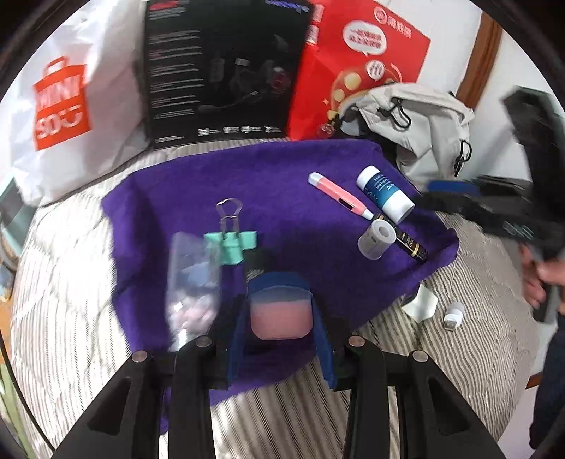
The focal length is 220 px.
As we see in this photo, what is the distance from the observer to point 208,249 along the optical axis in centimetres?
15.1

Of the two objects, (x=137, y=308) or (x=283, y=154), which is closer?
(x=137, y=308)

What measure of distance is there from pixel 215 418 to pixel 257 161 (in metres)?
0.253

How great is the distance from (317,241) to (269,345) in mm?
109

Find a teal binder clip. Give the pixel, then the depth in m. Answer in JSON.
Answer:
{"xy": [231, 245], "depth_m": 0.173}

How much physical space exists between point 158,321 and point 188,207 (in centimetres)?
12.0

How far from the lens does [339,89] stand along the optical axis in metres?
0.246

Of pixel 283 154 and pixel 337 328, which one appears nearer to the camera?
pixel 337 328

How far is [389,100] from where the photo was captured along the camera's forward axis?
0.220m

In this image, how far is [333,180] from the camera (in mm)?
271

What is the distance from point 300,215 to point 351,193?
0.287 feet

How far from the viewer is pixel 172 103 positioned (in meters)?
0.217

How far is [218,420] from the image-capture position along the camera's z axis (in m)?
0.112

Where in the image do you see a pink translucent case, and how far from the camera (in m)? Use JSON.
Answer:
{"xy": [281, 320], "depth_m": 0.107}

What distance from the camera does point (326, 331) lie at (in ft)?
0.268

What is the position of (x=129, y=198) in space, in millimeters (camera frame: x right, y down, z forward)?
(-139, -43, 164)

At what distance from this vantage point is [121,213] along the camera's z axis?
6.11 inches

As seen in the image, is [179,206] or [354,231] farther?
[354,231]

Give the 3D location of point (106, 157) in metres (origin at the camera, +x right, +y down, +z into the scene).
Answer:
(-0.222, -0.112, 0.195)

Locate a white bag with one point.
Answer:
[64,102]
